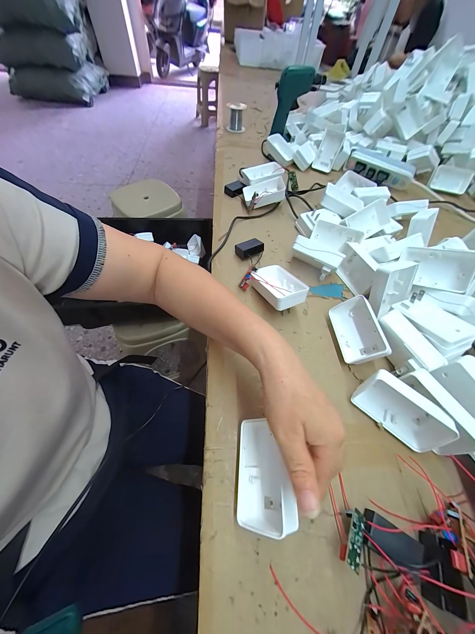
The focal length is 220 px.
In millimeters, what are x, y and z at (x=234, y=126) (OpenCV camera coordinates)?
(-9, -646, 745)

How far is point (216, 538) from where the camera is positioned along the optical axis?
0.690 ft

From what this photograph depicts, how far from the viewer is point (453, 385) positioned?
0.908 feet

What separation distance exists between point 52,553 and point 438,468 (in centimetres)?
48.1

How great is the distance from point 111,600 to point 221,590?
25.4cm

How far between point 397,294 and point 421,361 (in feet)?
0.401

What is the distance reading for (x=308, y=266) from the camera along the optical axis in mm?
424

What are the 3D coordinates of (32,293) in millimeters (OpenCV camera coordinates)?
(-169, -19, 180)

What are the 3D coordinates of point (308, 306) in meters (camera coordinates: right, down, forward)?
(0.120, -0.018, 0.371)

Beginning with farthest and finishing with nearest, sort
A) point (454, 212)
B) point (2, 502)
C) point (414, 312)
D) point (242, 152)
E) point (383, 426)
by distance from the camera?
point (242, 152)
point (454, 212)
point (414, 312)
point (383, 426)
point (2, 502)

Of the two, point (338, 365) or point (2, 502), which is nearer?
point (2, 502)

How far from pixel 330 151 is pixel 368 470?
73.7 cm

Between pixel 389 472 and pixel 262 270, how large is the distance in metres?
0.316

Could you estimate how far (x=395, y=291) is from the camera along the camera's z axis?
350 mm

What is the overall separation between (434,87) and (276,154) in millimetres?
488

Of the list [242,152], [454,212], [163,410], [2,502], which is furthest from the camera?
[242,152]

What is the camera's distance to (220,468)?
24.0cm

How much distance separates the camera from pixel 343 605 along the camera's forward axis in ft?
0.637

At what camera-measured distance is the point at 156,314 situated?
0.684 meters

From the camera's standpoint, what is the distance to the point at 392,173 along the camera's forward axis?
56.7 centimetres

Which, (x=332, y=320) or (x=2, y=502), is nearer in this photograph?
(x=2, y=502)

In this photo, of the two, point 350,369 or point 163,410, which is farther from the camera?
point 163,410

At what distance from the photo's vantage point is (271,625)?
185mm
